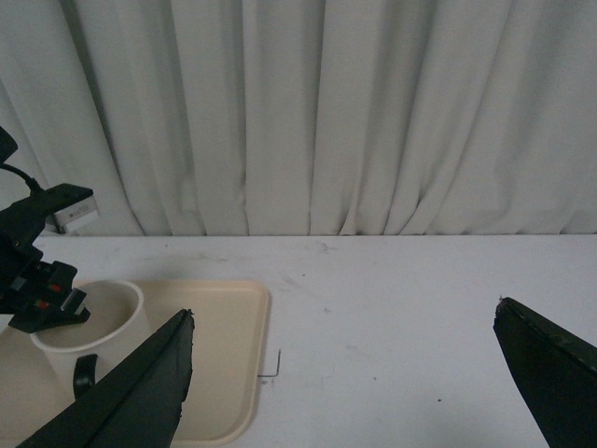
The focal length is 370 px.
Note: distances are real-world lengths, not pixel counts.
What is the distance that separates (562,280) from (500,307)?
544mm

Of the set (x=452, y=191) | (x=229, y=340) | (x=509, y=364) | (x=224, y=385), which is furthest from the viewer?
(x=452, y=191)

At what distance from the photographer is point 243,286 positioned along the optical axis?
508 mm

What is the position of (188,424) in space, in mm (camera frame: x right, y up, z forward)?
(-102, -181, 341)

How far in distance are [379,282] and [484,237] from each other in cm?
23.3

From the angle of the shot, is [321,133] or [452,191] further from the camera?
[452,191]

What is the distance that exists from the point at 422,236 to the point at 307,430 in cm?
39.4

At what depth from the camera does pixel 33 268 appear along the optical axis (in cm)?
29.6

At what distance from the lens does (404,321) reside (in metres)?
0.459

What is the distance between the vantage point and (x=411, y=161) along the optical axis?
20.59 inches

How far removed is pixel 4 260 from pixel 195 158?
286 mm

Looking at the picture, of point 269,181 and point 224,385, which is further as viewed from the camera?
point 269,181

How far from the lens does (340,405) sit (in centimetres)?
36.0

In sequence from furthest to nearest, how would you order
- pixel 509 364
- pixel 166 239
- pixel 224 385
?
pixel 166 239, pixel 224 385, pixel 509 364

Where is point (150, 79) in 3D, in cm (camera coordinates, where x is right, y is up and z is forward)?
(-18.3, 18.4, 45.6)

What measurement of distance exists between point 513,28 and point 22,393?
2.188ft

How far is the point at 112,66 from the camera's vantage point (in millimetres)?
467

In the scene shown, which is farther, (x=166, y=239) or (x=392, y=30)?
(x=166, y=239)

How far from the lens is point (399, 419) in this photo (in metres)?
0.348

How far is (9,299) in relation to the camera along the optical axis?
0.916 feet

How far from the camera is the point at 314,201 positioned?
22.52 inches

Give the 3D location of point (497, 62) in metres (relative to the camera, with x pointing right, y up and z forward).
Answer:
(0.244, 0.205, 0.452)

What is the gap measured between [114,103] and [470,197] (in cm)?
52.9
